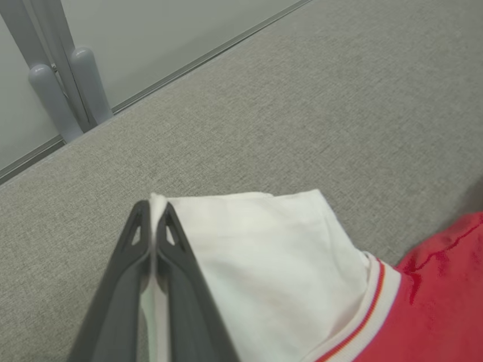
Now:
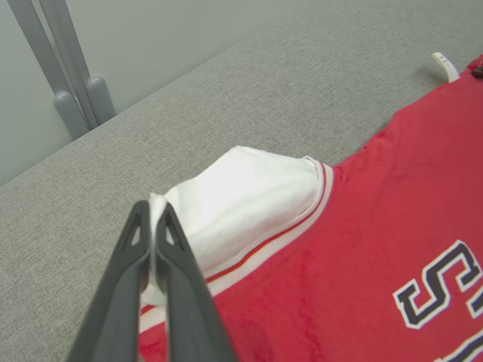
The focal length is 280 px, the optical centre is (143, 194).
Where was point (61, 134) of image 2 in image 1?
[38, 115]
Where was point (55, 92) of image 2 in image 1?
[30, 66]
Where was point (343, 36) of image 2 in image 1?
[408, 41]
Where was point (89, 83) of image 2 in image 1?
[73, 55]
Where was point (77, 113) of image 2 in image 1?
[57, 90]
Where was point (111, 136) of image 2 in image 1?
[104, 162]
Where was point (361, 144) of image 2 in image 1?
[441, 214]
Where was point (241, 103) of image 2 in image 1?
[284, 131]
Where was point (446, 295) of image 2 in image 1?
out of view
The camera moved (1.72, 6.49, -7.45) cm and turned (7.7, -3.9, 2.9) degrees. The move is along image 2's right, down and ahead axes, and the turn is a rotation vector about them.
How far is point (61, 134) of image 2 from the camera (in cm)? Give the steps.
Same point in image 1: (38, 115)
Lens distortion: small
Without the rotation = (38, 115) rotated by (-7.7, 3.9, -2.9) degrees = (59, 160)
Disparity in y = 160 - 134 = 26 px
Pixels from centre = 160 - 194 = -34 px
Depth = (focal length · move down - pixels from centre · move ahead) / disparity = (280 · 6.49 - (-34) · (-7.45)) / 26 = (1817.2 - 253.3) / 26 = 1563.9 / 26 = 60.2 cm
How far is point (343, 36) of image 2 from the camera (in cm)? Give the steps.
Same point in image 1: (408, 41)
Lens distortion: too large to triangulate
Estimated depth ≈ 31.5 cm
